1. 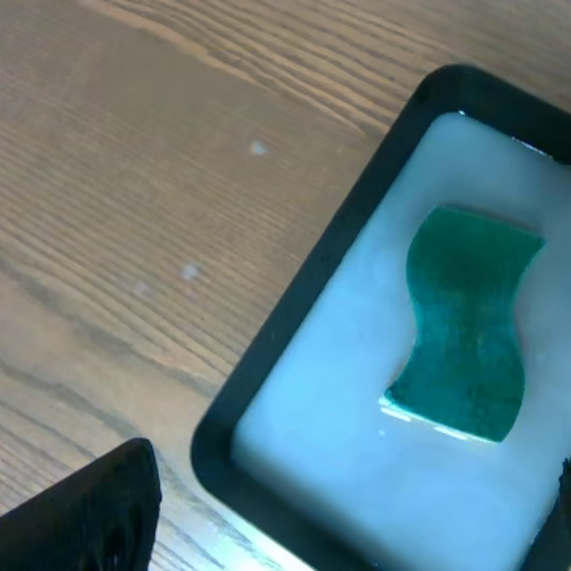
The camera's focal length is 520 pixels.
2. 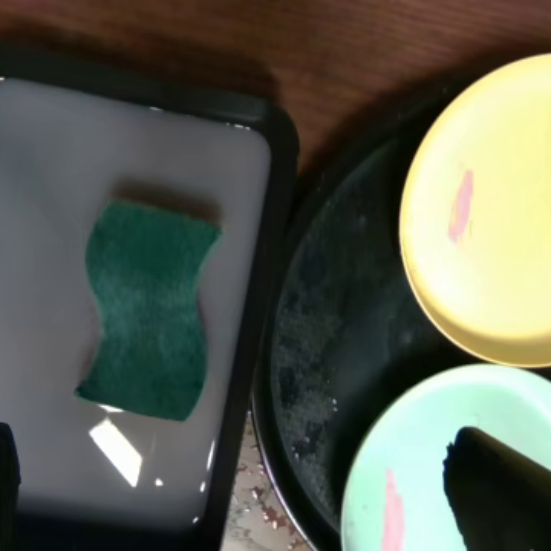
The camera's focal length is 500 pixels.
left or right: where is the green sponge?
Left
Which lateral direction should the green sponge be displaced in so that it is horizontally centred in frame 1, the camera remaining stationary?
Left
